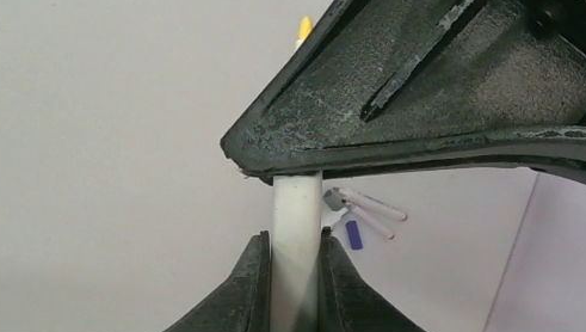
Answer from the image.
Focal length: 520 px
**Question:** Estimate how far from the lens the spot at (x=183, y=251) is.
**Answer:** 0.440 meters

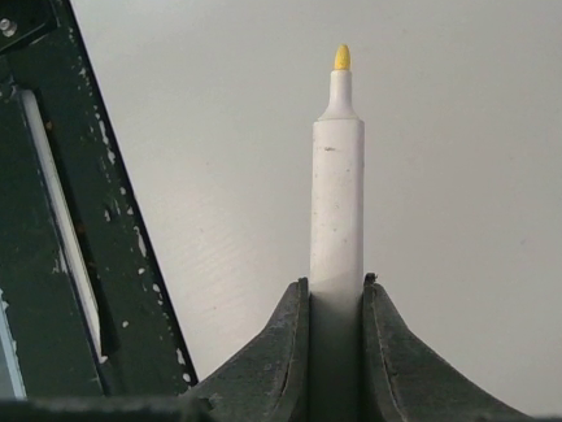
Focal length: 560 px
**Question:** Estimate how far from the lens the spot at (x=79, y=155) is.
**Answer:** 0.455 meters

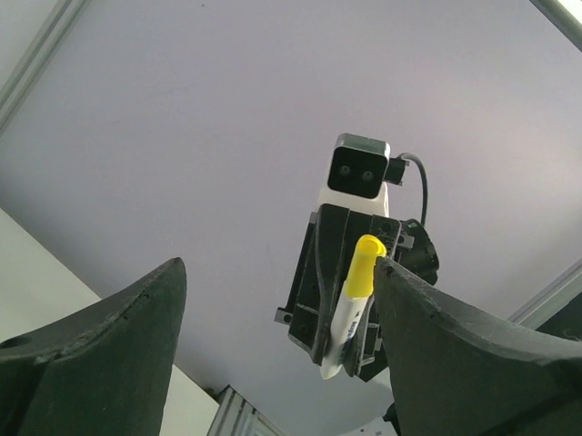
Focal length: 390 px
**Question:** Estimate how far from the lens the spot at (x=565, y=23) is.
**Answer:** 0.655 meters

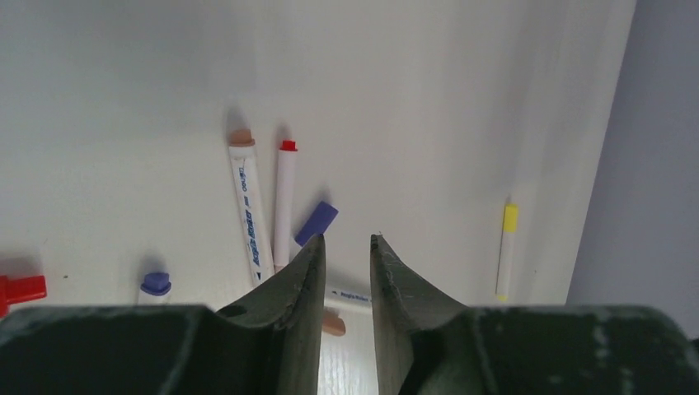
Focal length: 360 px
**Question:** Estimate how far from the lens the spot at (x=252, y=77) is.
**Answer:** 0.172 meters

